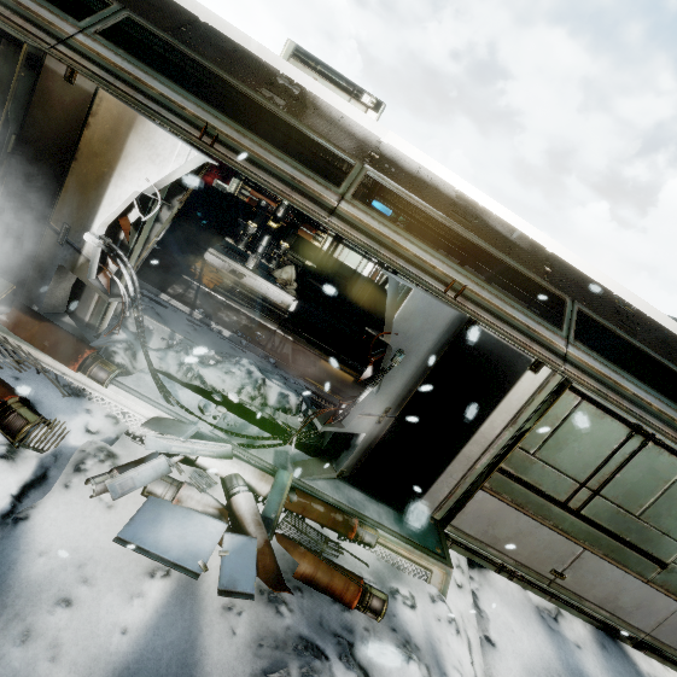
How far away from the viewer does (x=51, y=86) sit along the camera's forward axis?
13.9 ft

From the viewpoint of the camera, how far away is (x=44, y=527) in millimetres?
3239

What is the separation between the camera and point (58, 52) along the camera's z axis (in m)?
4.19

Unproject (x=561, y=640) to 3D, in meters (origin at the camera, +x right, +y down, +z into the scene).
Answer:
(3.00, 4.04, 5.37)

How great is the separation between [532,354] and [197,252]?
30.1ft

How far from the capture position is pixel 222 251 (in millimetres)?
11326

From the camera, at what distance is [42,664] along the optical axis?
2.56m

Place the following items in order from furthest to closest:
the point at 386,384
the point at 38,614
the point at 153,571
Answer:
the point at 386,384
the point at 153,571
the point at 38,614

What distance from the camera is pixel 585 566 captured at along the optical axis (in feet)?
18.6

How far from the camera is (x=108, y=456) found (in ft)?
12.7

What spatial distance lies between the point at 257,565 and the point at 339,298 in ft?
33.5

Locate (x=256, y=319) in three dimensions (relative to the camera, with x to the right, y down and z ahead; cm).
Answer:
(-204, -50, 959)

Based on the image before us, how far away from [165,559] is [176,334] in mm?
3519

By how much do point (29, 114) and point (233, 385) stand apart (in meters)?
4.06

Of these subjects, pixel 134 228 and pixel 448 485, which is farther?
pixel 448 485

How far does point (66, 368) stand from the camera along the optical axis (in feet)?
14.2

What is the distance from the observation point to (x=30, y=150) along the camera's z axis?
4.46 metres

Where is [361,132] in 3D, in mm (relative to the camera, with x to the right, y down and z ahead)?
(392, -3545, 6469)

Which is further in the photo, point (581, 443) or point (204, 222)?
point (204, 222)

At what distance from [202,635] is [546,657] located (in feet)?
14.4

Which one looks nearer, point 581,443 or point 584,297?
point 581,443

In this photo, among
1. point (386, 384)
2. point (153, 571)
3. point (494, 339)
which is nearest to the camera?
point (153, 571)

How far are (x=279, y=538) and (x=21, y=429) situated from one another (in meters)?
2.54
